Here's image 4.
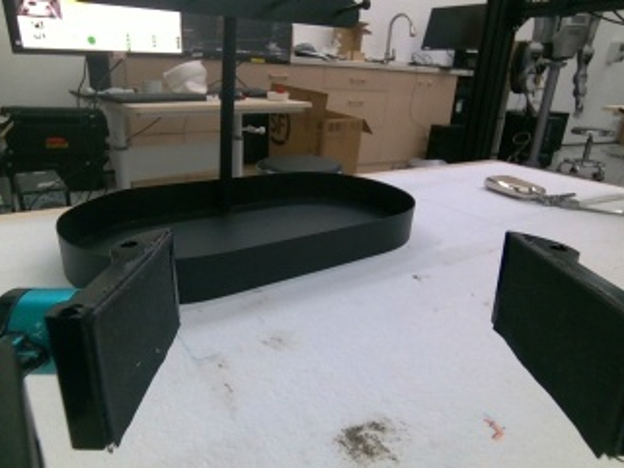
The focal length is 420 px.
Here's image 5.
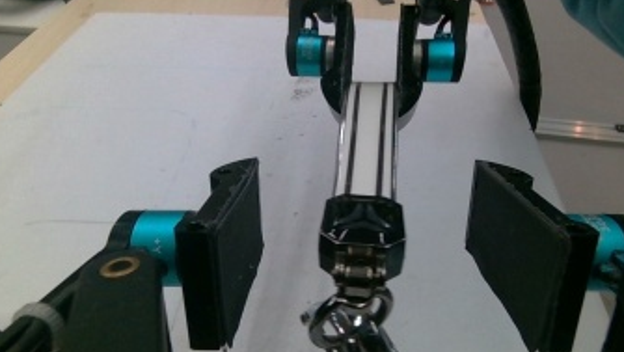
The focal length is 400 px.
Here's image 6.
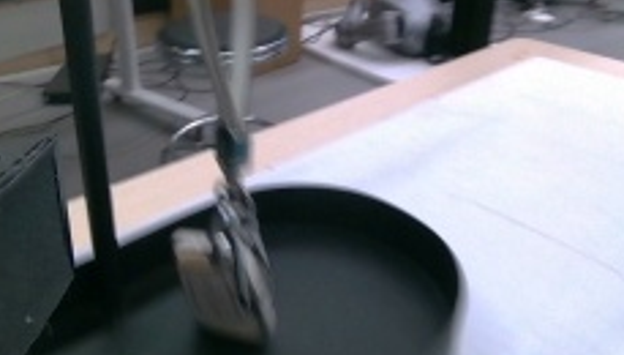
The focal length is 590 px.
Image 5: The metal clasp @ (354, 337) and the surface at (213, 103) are 33.2 cm apart.
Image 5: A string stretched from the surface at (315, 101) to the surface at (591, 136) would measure 105.2 cm.
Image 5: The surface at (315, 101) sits 38.8 cm from the camera.
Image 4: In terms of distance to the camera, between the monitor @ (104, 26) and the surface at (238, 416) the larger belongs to the monitor @ (104, 26).
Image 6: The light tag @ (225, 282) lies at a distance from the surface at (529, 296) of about 16.6 cm.
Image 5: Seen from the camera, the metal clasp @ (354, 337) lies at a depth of 9.4 cm.
